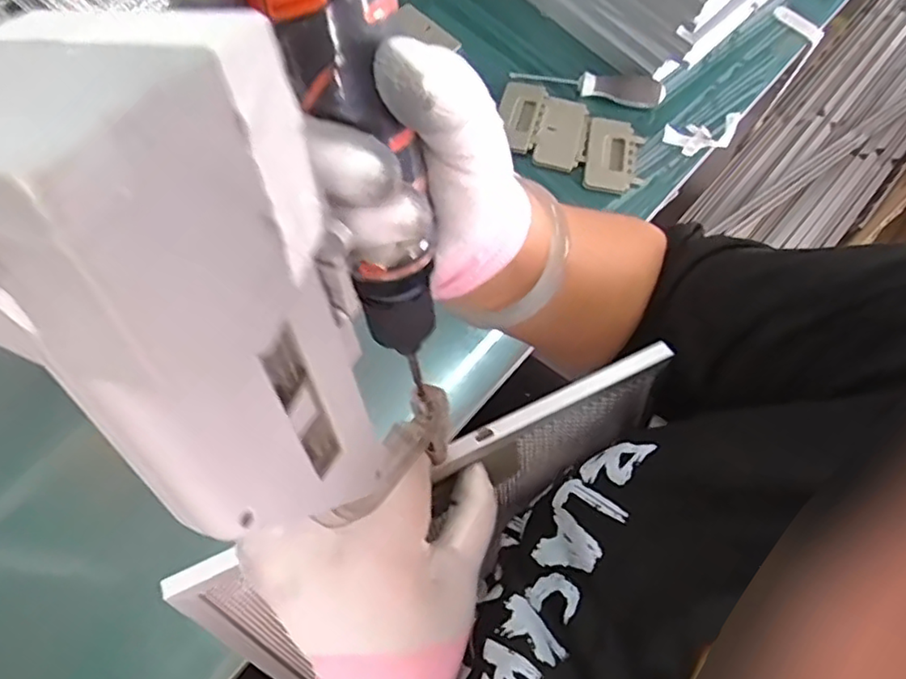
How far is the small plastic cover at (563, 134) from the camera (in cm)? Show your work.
Opposite edges: (569, 100), (554, 169)
True size: about 7.2 cm
Size in the image = sqrt((569 - 554)^2 + (169 - 100)^2) = 71 px
Focal length: about 640 px
Depth = focal length * true size / size in the image = 640 * 7.2 / 71 = 64.9 cm
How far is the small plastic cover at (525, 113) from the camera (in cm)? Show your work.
Opposite edges: (534, 83), (514, 152)
True size: about 7.3 cm
Size in the image = sqrt((534 - 514)^2 + (152 - 83)^2) = 72 px
Depth = focal length * true size / size in the image = 640 * 7.3 / 72 = 64.9 cm
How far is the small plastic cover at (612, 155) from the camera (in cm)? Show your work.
Opposite edges: (618, 120), (607, 192)
True size: about 7.3 cm
Size in the image = sqrt((618 - 607)^2 + (192 - 120)^2) = 73 px
Depth = focal length * true size / size in the image = 640 * 7.3 / 73 = 64.0 cm
